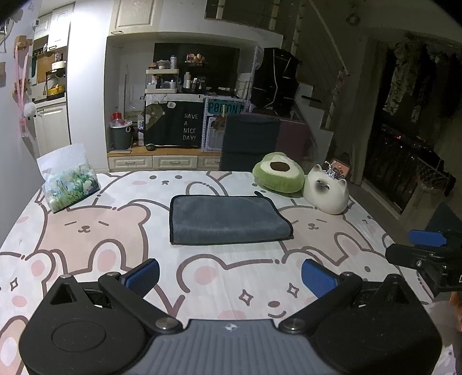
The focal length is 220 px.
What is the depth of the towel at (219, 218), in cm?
57.3
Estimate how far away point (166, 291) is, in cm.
36.6
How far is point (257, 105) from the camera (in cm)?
195.8
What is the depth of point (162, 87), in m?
1.805
